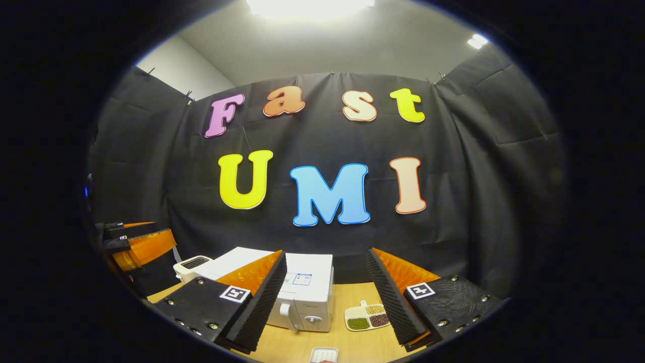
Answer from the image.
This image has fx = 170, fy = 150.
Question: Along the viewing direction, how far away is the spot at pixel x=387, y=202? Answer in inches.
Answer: Somewhere near 27.7 inches.

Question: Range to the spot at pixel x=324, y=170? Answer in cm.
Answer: Close to 72.5 centimeters.

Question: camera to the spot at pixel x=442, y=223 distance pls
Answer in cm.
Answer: I'd estimate 63.4 centimeters.

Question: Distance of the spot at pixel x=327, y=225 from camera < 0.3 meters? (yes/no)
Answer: No

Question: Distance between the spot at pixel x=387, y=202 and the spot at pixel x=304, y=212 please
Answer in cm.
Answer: Close to 38.7 centimeters.

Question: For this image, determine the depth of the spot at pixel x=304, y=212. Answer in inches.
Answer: Close to 27.9 inches.

